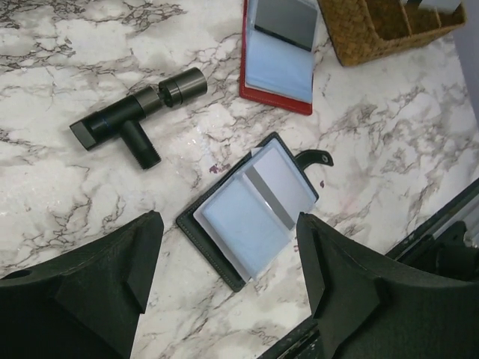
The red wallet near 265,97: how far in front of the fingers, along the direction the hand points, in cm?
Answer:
Moving straight along its axis, the tool tip reaches the level of the red wallet near 265,97 after 21.4 centimeters.
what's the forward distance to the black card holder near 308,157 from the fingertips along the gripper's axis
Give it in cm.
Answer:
Along where the gripper points, the separation between its tips and the black card holder near 308,157 is 17.6 centimeters.
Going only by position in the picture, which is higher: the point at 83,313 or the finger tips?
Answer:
In the picture, the finger tips appear higher than the point at 83,313.
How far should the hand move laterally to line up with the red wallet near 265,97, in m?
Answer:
I need to move sideways to line up with the red wallet near 265,97, and the move is 0.034 meters to the right.
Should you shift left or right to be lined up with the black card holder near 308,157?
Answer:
Relative to my fingers, the black card holder near 308,157 is on my right.
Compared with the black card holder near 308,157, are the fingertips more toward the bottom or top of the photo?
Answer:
The fingertips are nearer the bottom of the photo than the black card holder near 308,157.
